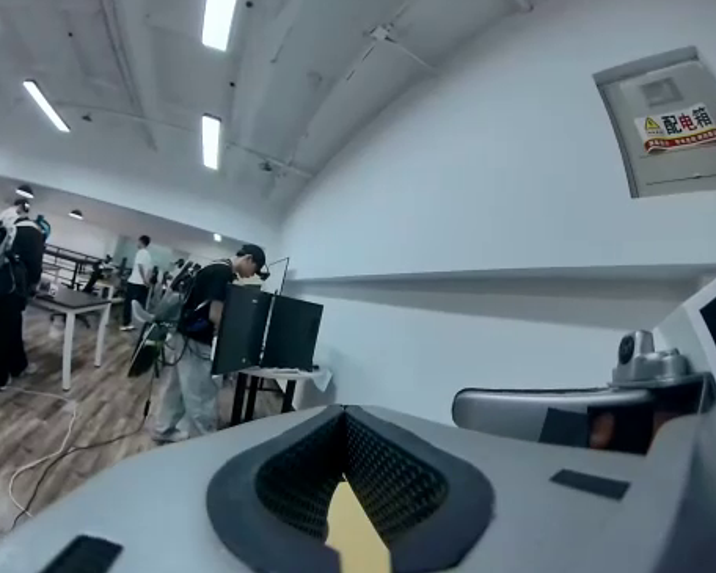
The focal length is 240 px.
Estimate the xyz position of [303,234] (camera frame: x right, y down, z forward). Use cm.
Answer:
(-69.5, -67.4, 297.2)

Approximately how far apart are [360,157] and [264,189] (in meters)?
2.813

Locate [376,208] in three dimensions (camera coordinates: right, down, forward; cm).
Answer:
(13.3, -56.6, 166.4)

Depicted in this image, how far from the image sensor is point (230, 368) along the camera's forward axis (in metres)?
1.096

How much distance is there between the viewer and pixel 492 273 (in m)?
0.899

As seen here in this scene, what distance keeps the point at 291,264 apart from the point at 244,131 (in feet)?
6.430

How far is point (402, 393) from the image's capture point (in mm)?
1213

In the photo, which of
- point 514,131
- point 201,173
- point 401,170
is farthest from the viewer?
point 201,173

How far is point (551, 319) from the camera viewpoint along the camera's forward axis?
28.82 inches

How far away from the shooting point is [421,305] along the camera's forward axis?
4.199 ft

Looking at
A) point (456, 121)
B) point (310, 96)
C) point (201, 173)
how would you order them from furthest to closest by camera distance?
point (201, 173) > point (310, 96) > point (456, 121)

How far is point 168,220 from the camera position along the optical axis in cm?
345.5

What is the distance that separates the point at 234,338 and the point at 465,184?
4.523 ft

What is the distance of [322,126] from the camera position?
2346 mm

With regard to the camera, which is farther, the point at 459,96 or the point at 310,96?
the point at 310,96

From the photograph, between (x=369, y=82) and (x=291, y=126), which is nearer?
(x=369, y=82)

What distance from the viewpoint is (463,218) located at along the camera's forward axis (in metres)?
1.013

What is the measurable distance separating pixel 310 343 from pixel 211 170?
411.5cm

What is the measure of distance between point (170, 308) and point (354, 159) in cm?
209.4

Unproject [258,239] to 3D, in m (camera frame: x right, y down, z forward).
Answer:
(-1.914, -0.918, 4.296)

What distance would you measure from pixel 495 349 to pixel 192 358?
63.93 inches

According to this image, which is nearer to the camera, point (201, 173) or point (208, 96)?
point (208, 96)

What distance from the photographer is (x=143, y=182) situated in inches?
122.80
